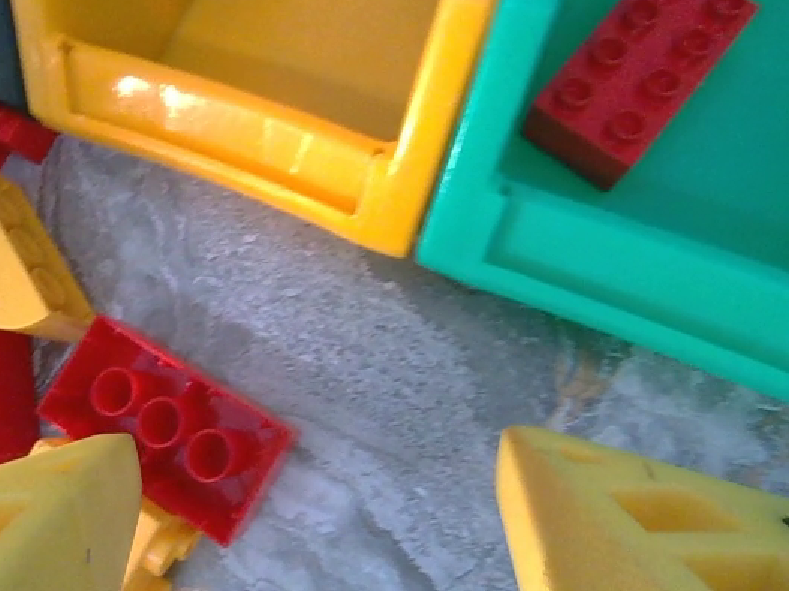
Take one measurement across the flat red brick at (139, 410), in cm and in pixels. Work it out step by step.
Real span ≈ 6.5 cm
Opposite edges: (65, 363), (264, 490)
Span in pixels = √((264 − 65)² + (490 − 363)²) = 236 px
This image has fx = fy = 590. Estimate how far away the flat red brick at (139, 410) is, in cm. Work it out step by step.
Depth = focal length × real span ÷ span in pixels = 590 × 6.5 ÷ 236 = 16.2 cm
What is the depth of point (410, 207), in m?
0.14
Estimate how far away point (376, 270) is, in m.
0.18
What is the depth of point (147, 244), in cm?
19.3
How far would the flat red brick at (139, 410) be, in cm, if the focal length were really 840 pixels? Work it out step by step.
Depth = focal length × real span ÷ span in pixels = 840 × 6.5 ÷ 236 = 23.1 cm
